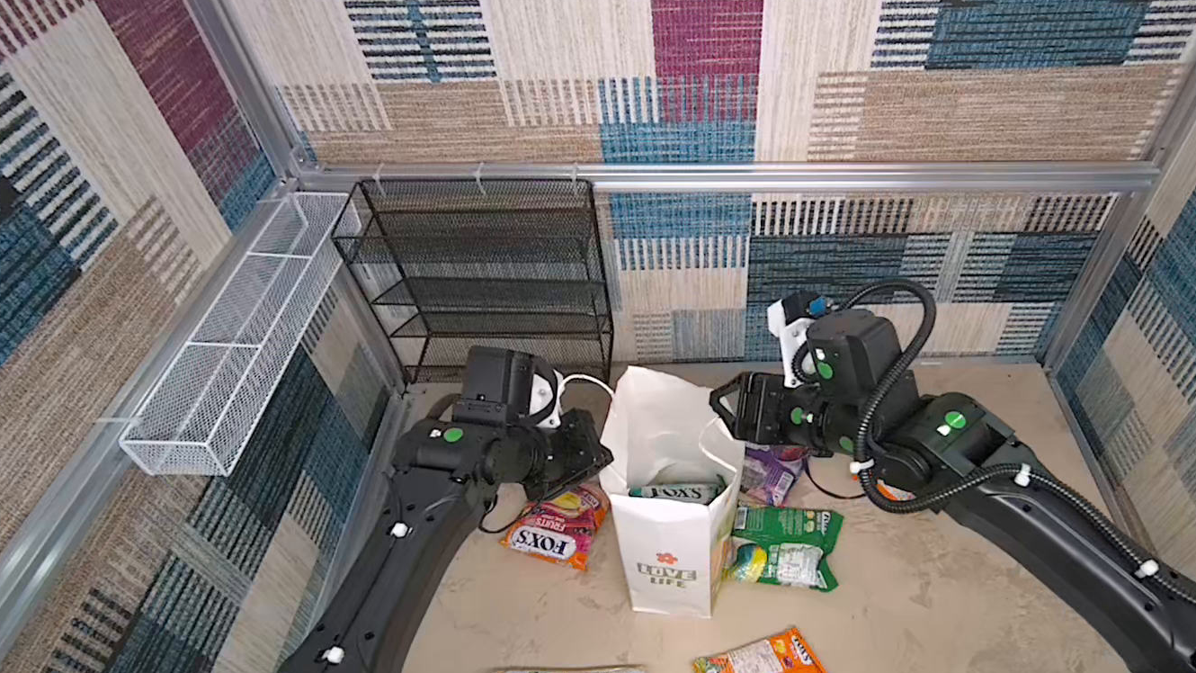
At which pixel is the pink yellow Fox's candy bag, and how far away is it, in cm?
(564, 525), 98.1 cm
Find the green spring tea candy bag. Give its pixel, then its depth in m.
(779, 546), 0.972 m
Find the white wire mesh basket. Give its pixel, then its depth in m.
(207, 411), 0.718 m
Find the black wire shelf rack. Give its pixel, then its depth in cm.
(450, 267), 110.5 cm
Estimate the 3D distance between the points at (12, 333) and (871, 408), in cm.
70.1
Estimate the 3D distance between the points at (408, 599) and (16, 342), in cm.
42.1
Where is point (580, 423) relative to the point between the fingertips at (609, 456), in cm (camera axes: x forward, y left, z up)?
-10.1, 1.6, 3.8
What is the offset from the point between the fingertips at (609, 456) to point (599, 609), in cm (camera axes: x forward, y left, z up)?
13.6, 3.2, -21.6
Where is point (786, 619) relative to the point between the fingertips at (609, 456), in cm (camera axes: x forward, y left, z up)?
11.8, -22.4, -22.5
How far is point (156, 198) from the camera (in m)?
0.72
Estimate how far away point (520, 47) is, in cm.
84.1
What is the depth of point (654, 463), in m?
1.02
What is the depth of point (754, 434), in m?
0.63
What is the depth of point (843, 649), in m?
0.91
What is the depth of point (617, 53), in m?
0.85
